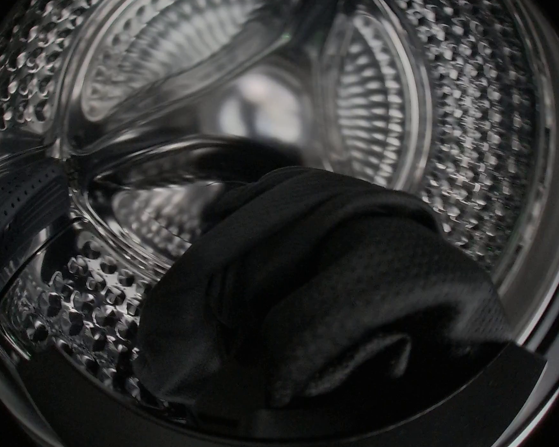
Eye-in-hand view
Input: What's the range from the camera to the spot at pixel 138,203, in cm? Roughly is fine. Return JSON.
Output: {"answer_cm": 15}
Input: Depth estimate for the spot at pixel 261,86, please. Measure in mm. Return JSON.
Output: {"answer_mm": 116}
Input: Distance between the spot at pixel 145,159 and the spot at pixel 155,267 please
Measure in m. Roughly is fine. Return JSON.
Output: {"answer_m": 0.15}
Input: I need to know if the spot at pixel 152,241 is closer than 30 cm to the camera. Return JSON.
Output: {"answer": true}
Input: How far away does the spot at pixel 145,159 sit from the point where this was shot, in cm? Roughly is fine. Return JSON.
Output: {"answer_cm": 12}
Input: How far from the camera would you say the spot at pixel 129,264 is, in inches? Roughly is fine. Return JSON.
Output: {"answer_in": 7}
